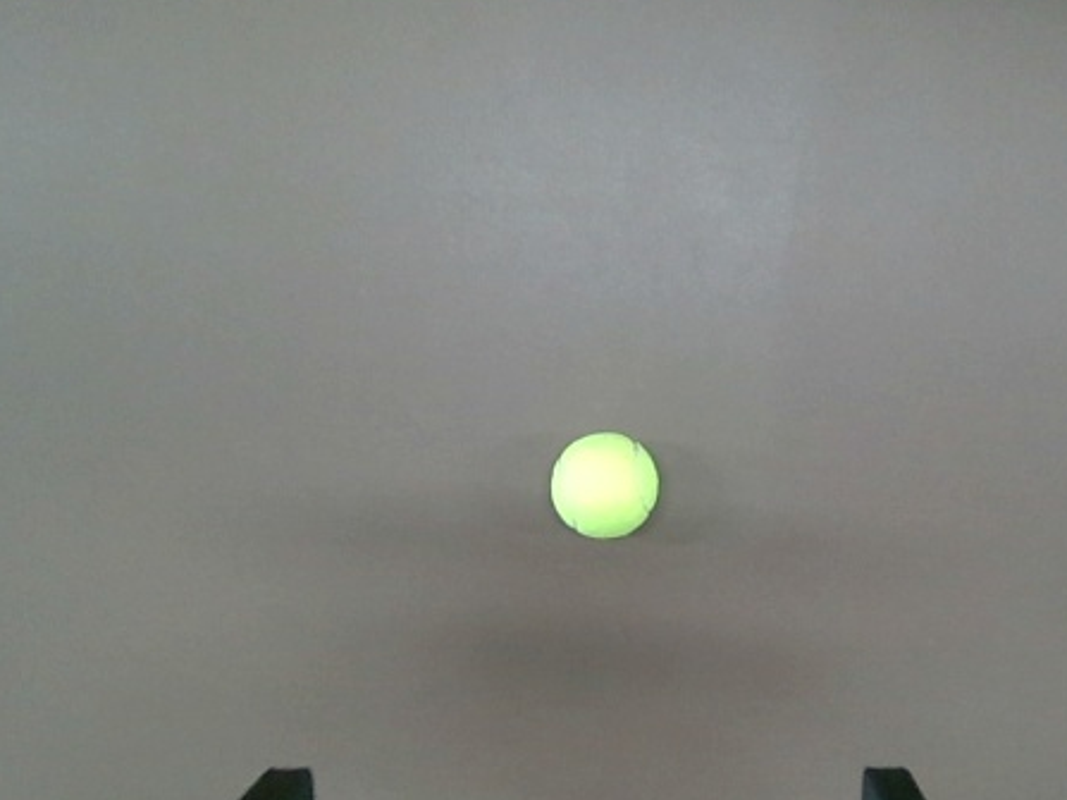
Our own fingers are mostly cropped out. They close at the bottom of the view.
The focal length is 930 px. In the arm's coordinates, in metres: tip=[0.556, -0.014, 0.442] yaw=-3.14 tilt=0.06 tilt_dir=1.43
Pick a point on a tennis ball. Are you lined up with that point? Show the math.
Tennis ball: at (602, 476)
Where the gripper would land: (639, 431)
Gap right in the picture ≈ -0.021 m
Gap up in the picture ≈ -0.019 m
Picture right, in the arm's axes = (cos(yaw), sin(yaw)) = (cos(-3.14), sin(-3.14)) = (-1.000, -0.002)
Picture up, in the arm's axes = (-sin(yaw), cos(yaw)) = (0.002, -1.000)
Move = gap right · picture right + gap up · picture up = -0.021 · (-1.000, -0.002) + (-0.019) · (0.002, -1.000) = (0.021, 0.019) m
Goal = tip + move = (0.556, -0.014) + (0.021, 0.019) = (0.577, 0.005) m
Length of the move = √(0.021² + 0.019²) = 0.028 m
Lined up (within 0.02 m)? 0.028 ≥ 0.02, so no
